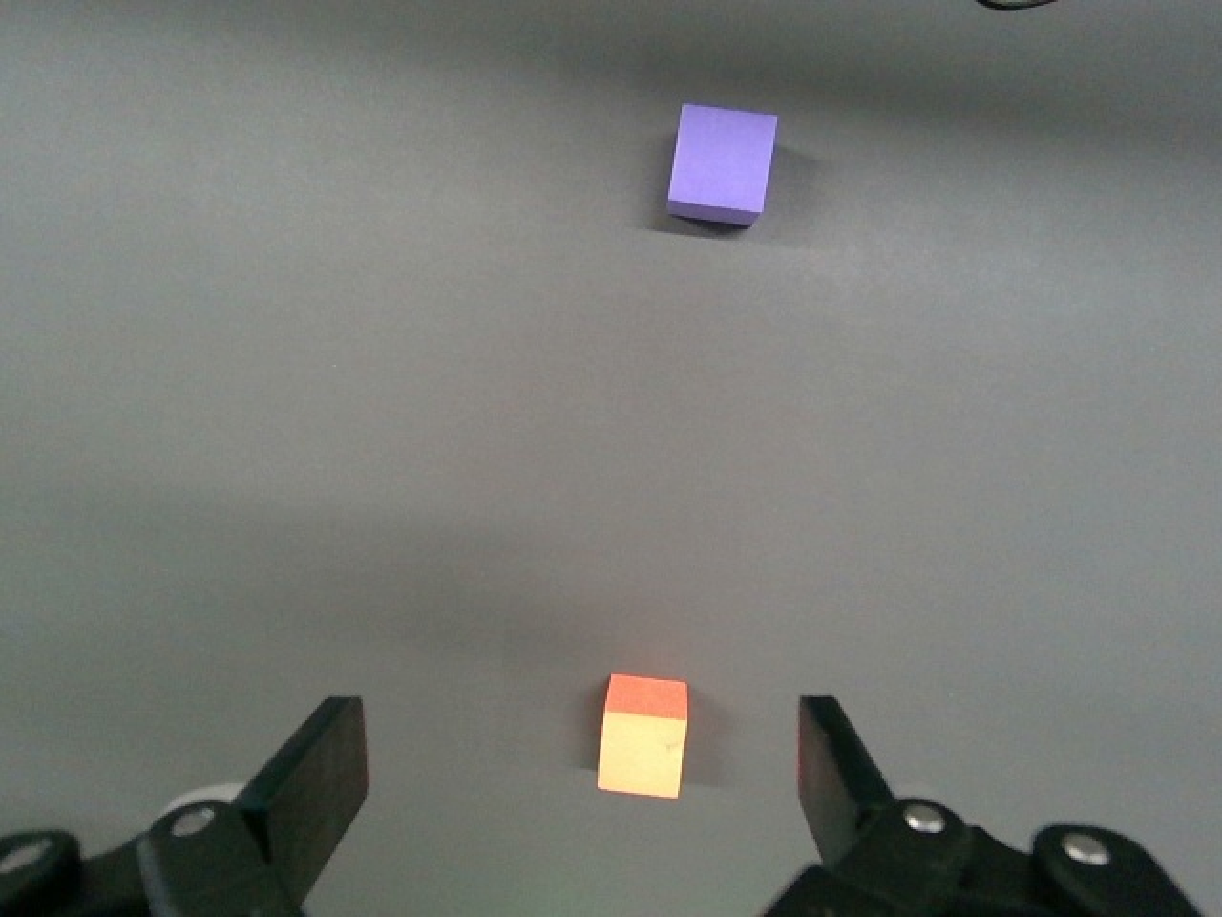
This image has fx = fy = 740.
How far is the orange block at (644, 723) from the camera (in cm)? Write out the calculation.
Physical span ≈ 8.3 cm
Edges: (636, 795), (649, 680)
Span in the image = √((649 - 636)² + (795 - 680)²) = 116 px
Distance = focal length × physical span / span in the image = 740 × 8.3 / 116 = 52.9 cm
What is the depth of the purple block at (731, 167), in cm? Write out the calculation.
Physical span ≈ 6.4 cm
Edges: (672, 159), (770, 173)
Span in the image = √((770 - 672)² + (173 - 159)²) = 99 px
Distance = focal length × physical span / span in the image = 740 × 6.4 / 99 = 47.8 cm
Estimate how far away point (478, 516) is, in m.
0.58
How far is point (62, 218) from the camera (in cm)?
56.7
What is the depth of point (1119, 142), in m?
0.50
